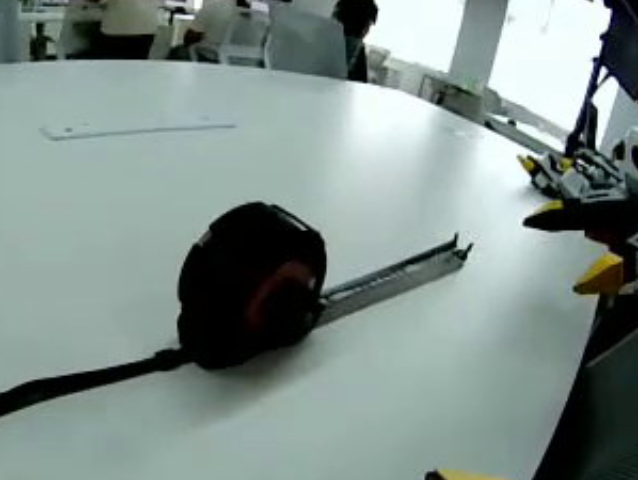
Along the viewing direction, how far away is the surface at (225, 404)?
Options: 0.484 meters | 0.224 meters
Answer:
0.224 meters
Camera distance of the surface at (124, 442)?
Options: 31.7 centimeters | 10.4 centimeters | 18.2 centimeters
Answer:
18.2 centimeters
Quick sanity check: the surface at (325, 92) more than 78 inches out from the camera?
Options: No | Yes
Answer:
No
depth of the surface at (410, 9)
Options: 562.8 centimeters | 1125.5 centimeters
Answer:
562.8 centimeters
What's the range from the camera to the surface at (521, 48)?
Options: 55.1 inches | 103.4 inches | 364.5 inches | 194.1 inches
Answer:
194.1 inches
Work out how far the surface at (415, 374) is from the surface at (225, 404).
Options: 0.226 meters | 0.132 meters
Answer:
0.132 meters
